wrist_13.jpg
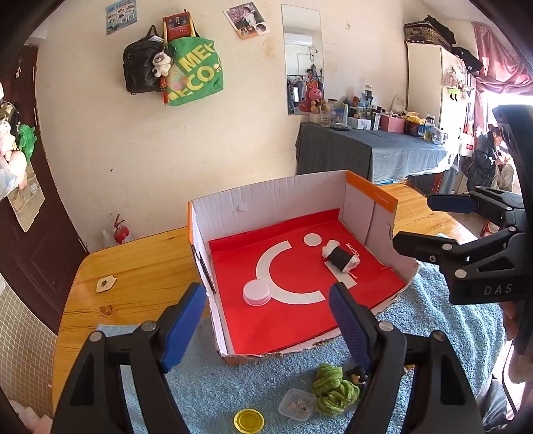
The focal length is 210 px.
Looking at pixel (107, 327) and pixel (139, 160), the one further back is pixel (139, 160).
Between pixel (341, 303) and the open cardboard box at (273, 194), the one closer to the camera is pixel (341, 303).
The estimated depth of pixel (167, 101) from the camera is 31.5 in.
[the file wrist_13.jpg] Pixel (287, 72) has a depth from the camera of 39.4 in.
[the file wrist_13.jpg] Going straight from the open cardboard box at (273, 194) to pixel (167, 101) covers 36.1 in.
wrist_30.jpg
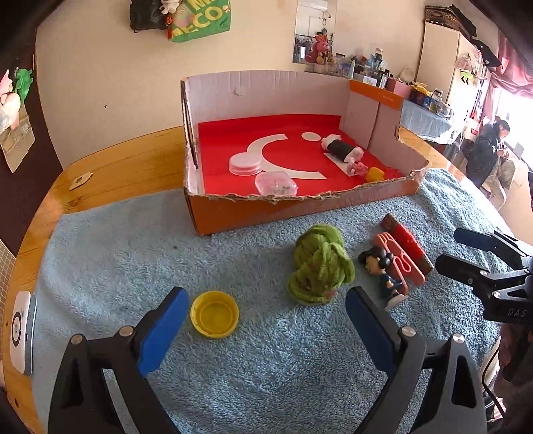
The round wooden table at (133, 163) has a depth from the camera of 10.3 in.
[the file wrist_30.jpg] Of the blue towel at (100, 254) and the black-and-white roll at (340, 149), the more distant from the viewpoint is the black-and-white roll.
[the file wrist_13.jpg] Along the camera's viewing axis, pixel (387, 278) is 10.7 in out.
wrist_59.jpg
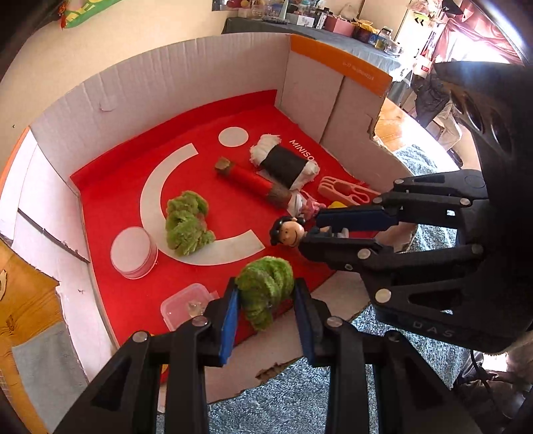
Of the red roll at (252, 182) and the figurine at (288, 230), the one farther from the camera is the red roll.
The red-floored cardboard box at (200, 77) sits 5.6 in from the camera.
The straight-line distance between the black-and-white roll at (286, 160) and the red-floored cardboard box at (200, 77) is 4.6 in.
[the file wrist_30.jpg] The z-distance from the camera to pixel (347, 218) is 7.5 in.
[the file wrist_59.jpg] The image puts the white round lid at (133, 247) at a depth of 5.0 in.
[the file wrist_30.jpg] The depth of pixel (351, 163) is 8.9 in.
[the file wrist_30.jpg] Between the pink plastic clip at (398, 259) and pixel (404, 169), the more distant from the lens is pixel (404, 169).
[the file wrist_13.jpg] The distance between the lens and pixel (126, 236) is 48.3 in.
